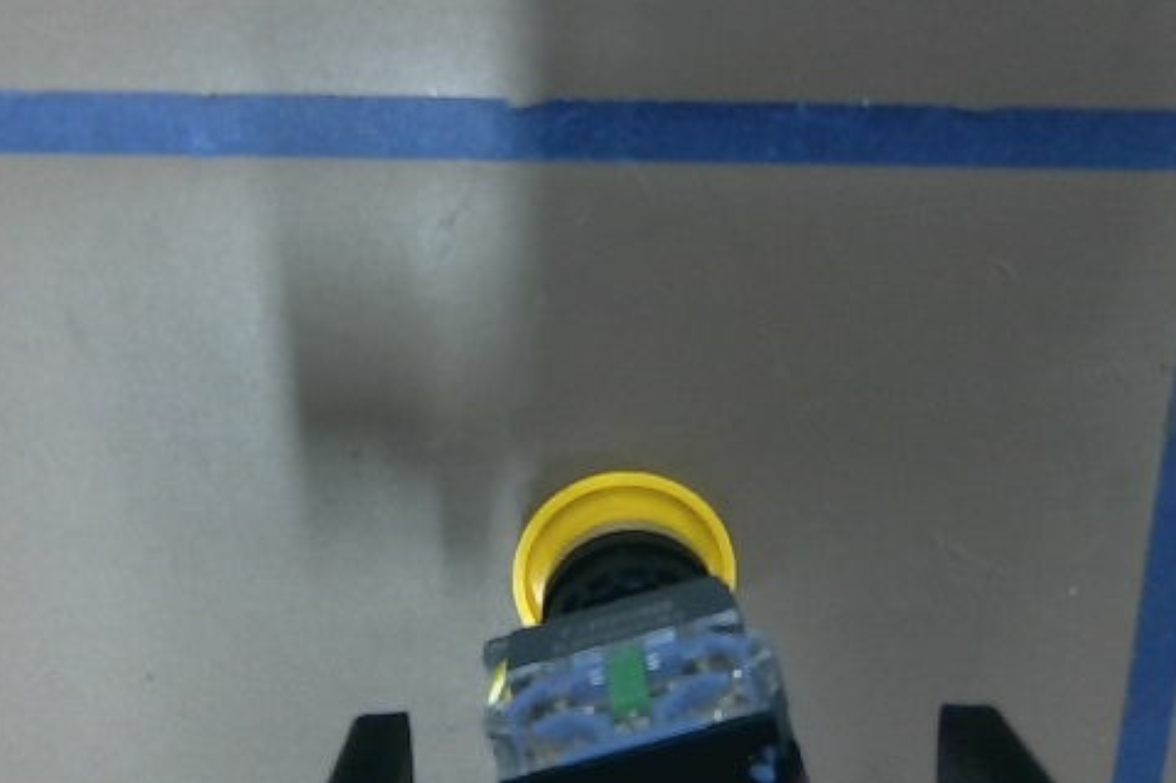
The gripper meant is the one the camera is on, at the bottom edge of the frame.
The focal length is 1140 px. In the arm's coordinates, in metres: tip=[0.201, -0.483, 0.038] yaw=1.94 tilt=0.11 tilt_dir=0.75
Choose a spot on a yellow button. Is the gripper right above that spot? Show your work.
Yellow button: at (624, 688)
Where the gripper would land: (669, 756)
Error right in the picture ≈ -0.008 m
Error up in the picture ≈ 0.019 m
Picture right, in the arm's axes = (cos(yaw), sin(yaw)) = (cos(1.94), sin(1.94)) = (-0.361, 0.933)
Picture up, in the arm's axes = (-sin(yaw), cos(yaw)) = (-0.933, -0.361)
Move = error right × picture right + error up × picture up = -0.008 × (-0.361, 0.933) + 0.019 × (-0.933, -0.361) = (-0.015, -0.014) m
New position = tip + move = (0.201, -0.483) + (-0.015, -0.014) = (0.186, -0.497) m
Distance to move = √((-0.015)² + (-0.014)²) = 0.021 m
Lined up (within 0.02 m)? 0.021 ≥ 0.02, so no
